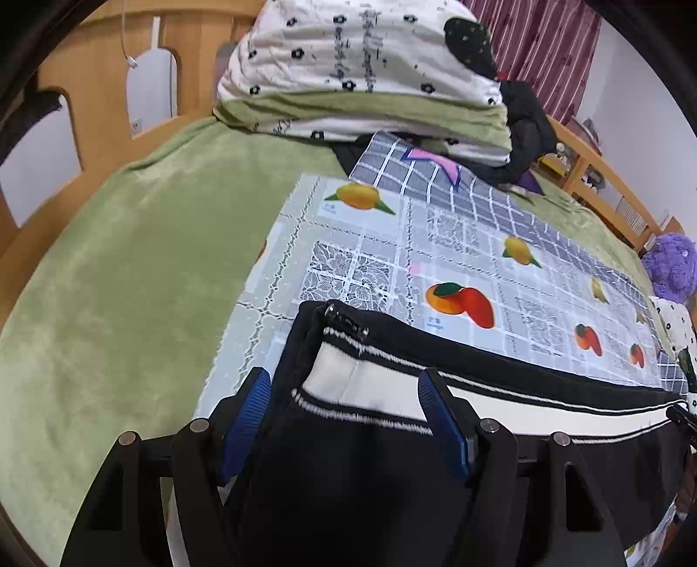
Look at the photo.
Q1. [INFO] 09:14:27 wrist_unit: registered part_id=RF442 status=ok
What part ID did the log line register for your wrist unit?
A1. RF442

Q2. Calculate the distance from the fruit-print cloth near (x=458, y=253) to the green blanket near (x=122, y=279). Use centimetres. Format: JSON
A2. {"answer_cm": 37.0}

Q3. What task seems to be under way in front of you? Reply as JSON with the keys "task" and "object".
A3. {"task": "folding or spreading out a garment", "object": "black garment with a white stripe"}

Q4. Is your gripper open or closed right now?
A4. My gripper is open.

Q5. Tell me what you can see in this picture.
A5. A black garment with a white band lies on a fruit-patterned sheet on a bed with a green cover and a wooden frame, with folded bedding at the back and black gripper fingers in the foreground.

